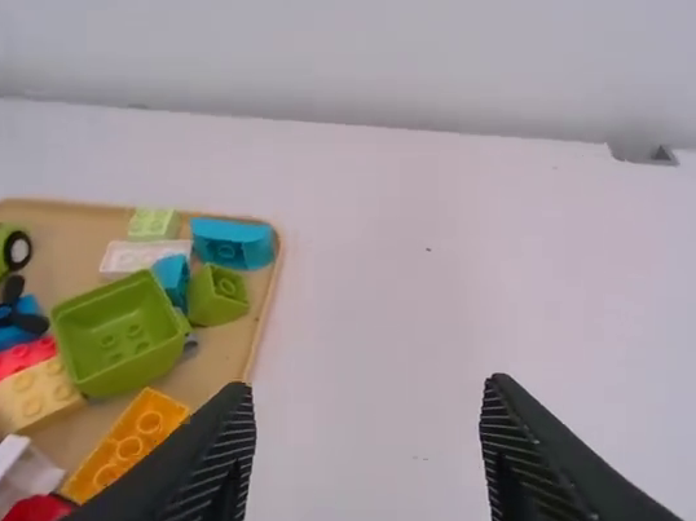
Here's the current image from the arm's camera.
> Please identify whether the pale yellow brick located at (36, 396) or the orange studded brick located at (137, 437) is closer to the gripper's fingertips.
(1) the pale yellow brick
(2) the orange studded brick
(2) the orange studded brick
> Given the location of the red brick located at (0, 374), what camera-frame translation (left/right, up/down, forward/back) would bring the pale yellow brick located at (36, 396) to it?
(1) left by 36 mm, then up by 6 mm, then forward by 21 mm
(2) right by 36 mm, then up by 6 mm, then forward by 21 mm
(1) left by 36 mm, then up by 6 mm, then forward by 21 mm
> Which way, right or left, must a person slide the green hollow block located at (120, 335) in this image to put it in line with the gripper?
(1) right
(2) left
(1) right
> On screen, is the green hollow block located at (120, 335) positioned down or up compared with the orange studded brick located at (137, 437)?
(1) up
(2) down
(1) up
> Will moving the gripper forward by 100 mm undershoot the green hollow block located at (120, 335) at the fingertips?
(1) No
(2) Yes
(2) Yes
